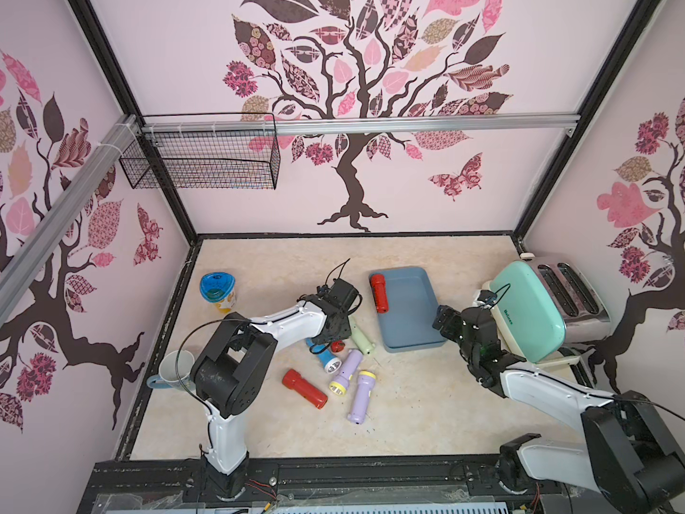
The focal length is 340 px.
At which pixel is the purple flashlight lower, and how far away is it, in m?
(367, 379), 0.864 m
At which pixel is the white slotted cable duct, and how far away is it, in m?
(485, 511), 0.720 m
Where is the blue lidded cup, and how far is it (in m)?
(218, 288), 0.957 m
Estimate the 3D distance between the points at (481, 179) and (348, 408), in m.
0.826
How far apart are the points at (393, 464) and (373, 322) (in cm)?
36.4
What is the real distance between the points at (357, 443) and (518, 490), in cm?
34.6
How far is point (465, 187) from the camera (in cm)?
116.3
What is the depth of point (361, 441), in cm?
81.2
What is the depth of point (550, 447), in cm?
59.5
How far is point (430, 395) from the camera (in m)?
0.876
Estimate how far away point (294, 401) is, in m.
0.865
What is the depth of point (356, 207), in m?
1.204
